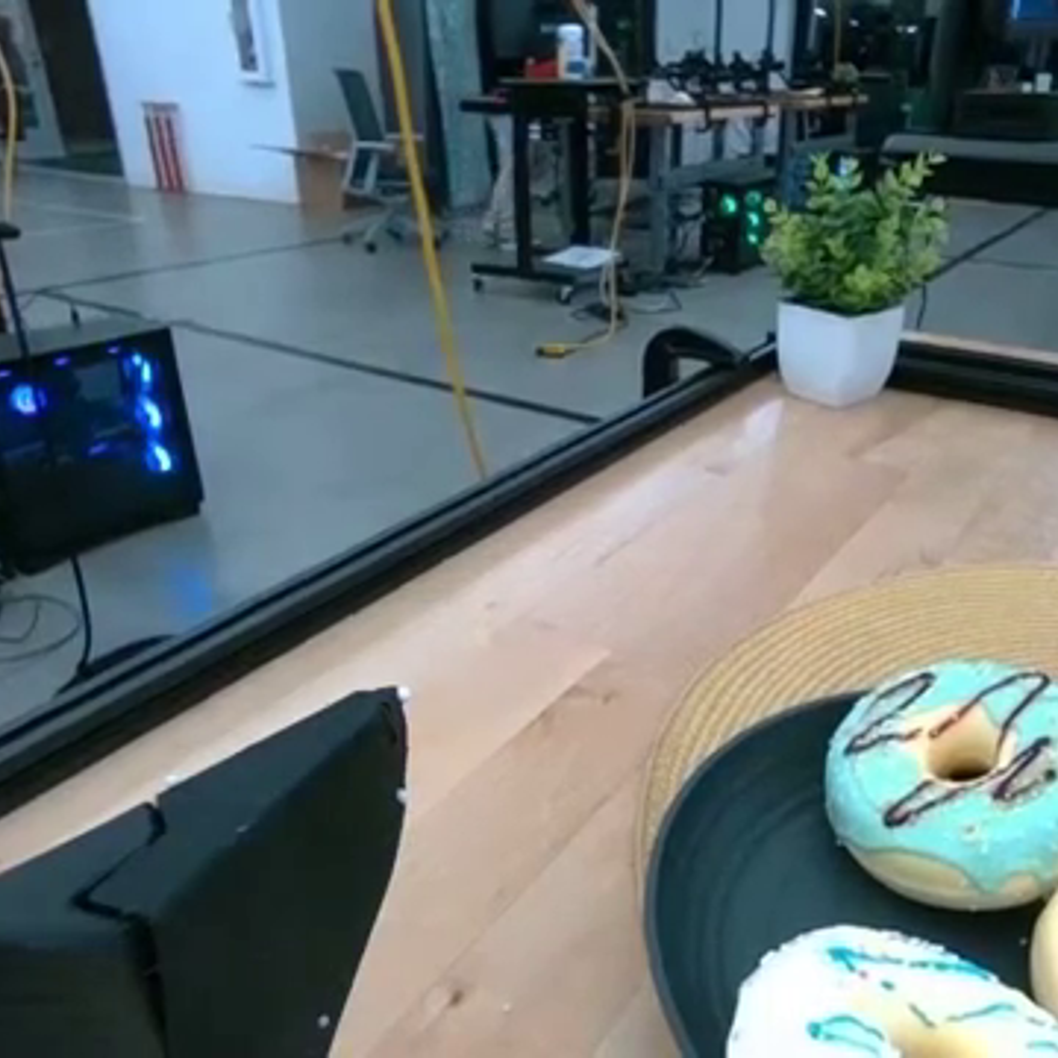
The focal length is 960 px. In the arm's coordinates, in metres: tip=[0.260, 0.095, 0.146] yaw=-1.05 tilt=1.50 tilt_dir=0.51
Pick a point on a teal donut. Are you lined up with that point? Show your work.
Teal donut: pixel (953, 780)
Going straight down, the gripper lands: below the picture
Gap right in the picture ~ 0.088 m
Gap up in the picture ~ 0.137 m
Picture right, in the arm's axes = (cos(yaw), sin(yaw)) = (cos(-1.05), sin(-1.05)) = (0.498, -0.867)
Picture up, in the arm's axes = (-sin(yaw), cos(yaw)) = (0.867, 0.498)
Move = gap right * picture right + gap up * picture up = 0.088 * (0.498, -0.867) + 0.137 * (0.867, 0.498) = (0.163, -0.008) m
New position = tip + move = (0.260, 0.095) + (0.163, -0.008) = (0.423, 0.087) m
Length of the move = sqrt(0.163**2 + (-0.008)**2) = 0.163 m
Lined up (within 0.02 m)? 0.163 >= 0.02, so no
